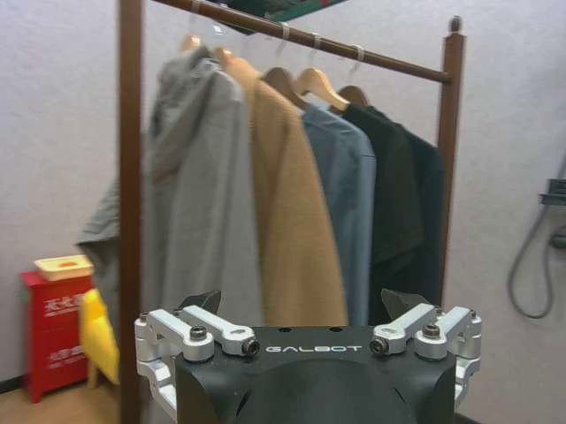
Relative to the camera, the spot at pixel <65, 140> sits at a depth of 181 cm.
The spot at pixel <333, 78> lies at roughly 206 cm from the camera.
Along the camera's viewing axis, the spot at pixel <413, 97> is 177 cm out.
